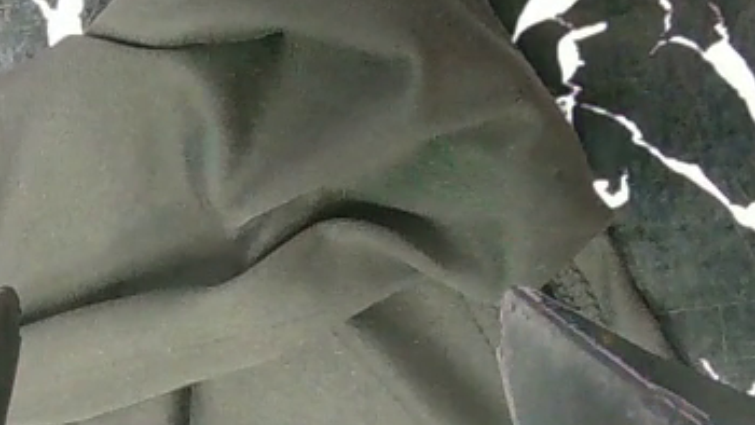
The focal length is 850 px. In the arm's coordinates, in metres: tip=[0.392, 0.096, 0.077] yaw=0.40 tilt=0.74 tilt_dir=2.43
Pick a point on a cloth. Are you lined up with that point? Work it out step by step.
Cloth: pixel (262, 199)
Going straight down, the gripper lands at: (326, 247)
Gap right in the image ≈ -0.014 m
Gap up in the image ≈ 0.011 m
Image right, in the arm's axes = (cos(yaw), sin(yaw)) = (cos(0.40), sin(0.40)) = (0.921, 0.389)
Image up, in the arm's axes = (-sin(yaw), cos(yaw)) = (-0.389, 0.921)
Move = gap right × image right + gap up × image up = -0.014 × (0.921, 0.389) + 0.011 × (-0.389, 0.921) = (-0.017, 0.005) m
Goal = tip + move = (0.392, 0.096) + (-0.017, 0.005) = (0.375, 0.101) m
Length of the move = √((-0.017)² + 0.005²) = 0.018 m
Lined up (within 0.02 m)? 0.018 < 0.02, so yes
